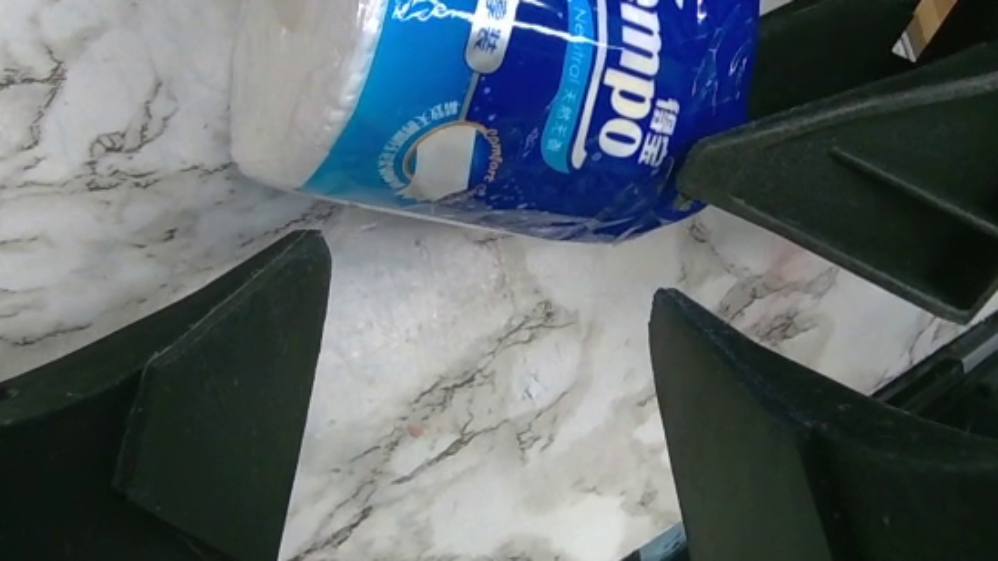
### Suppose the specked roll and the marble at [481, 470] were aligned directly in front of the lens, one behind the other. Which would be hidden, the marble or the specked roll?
The marble.

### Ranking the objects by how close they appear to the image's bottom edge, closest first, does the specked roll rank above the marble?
No.

